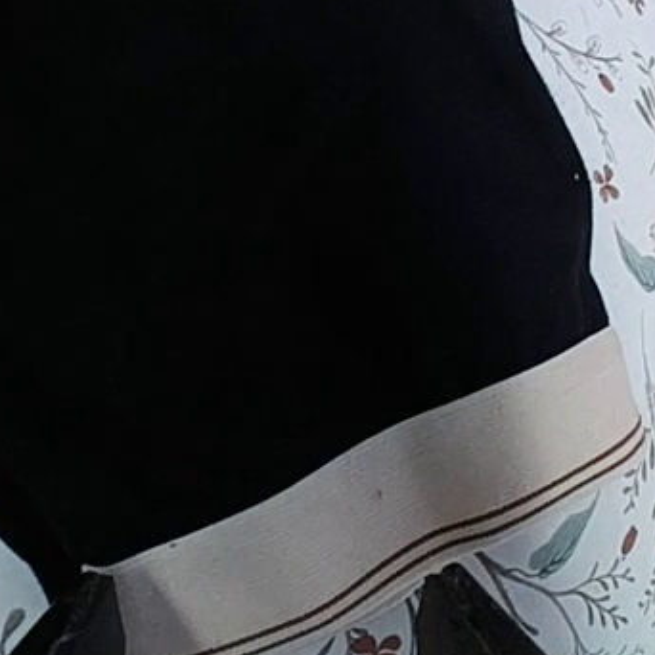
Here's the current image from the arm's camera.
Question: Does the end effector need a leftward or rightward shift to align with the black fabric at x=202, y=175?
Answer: left

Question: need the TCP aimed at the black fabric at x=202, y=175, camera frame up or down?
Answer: Up from the camera's view.

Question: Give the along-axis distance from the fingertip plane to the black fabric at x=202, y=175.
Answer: 62 mm ahead.

